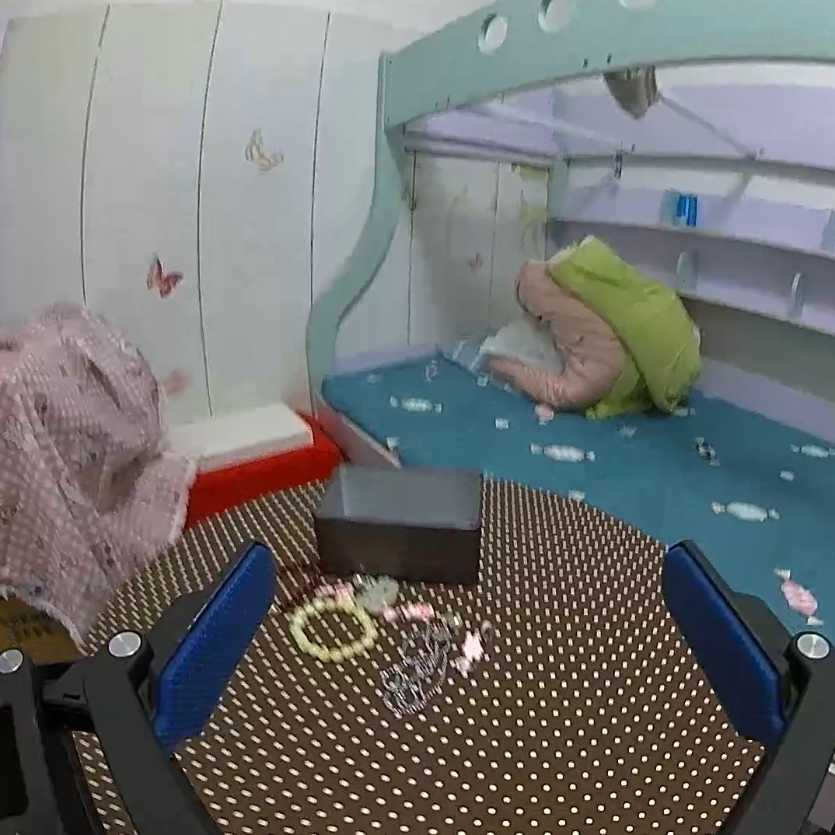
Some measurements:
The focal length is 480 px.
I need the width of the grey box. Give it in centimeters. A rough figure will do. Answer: 14 centimeters.
